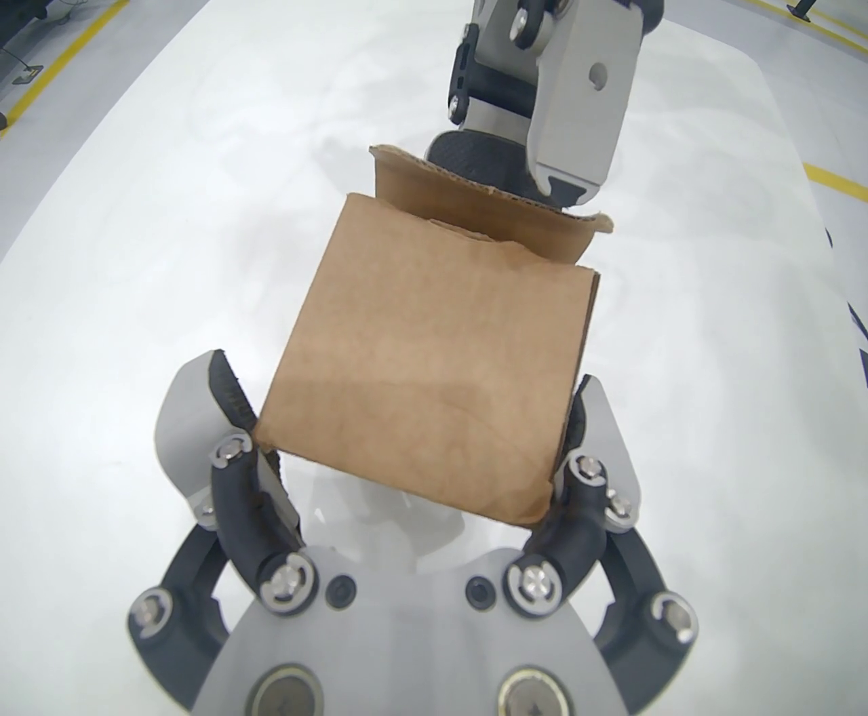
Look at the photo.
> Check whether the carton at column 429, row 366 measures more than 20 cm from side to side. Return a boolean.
False
